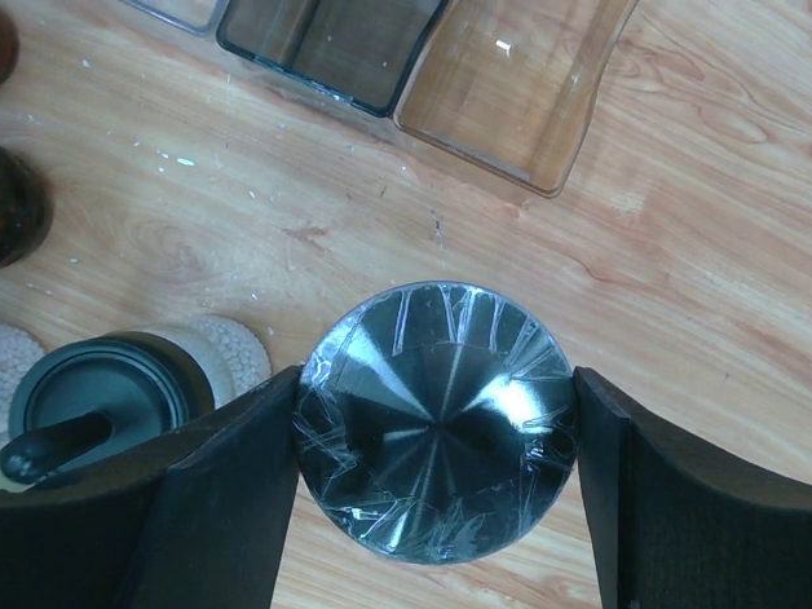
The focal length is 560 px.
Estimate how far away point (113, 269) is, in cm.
29.4
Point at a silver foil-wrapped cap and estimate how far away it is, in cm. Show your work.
Position in the image: (438, 420)
Endpoints: (425, 282), (447, 563)
Span in the image = sqrt((447 - 425)**2 + (563 - 282)**2) = 282 px
Physical span ~ 6.7 cm
Depth = focal length * physical span / span in the image = 560 * 6.7 / 282 = 13.3 cm
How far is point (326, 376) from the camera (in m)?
0.13
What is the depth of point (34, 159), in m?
0.29
